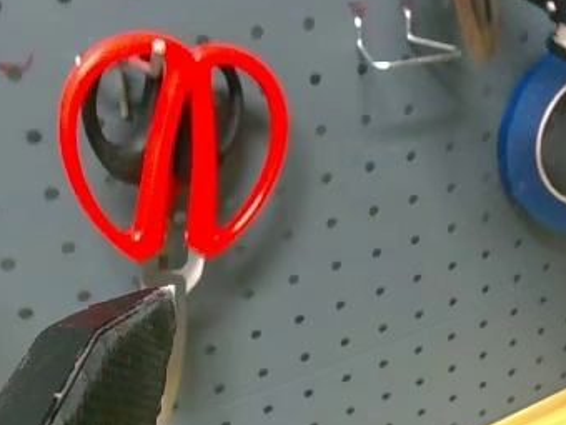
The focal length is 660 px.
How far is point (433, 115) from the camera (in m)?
0.333
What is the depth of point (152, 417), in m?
0.090
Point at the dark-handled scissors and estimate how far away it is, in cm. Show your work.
Location: (187, 90)
Opposite edges: (60, 147), (285, 147)
Size in pixels = 285 − 60 = 225 px
Actual size ≈ 8.7 cm
Distance = focal length × actual size ÷ size in pixels = 660 × 8.7 ÷ 225 = 25.5 cm
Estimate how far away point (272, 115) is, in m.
0.264
